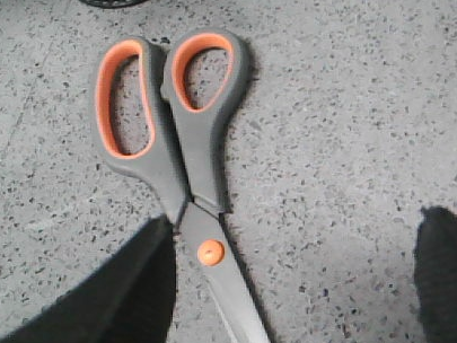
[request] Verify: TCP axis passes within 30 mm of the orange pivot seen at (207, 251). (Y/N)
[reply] N.
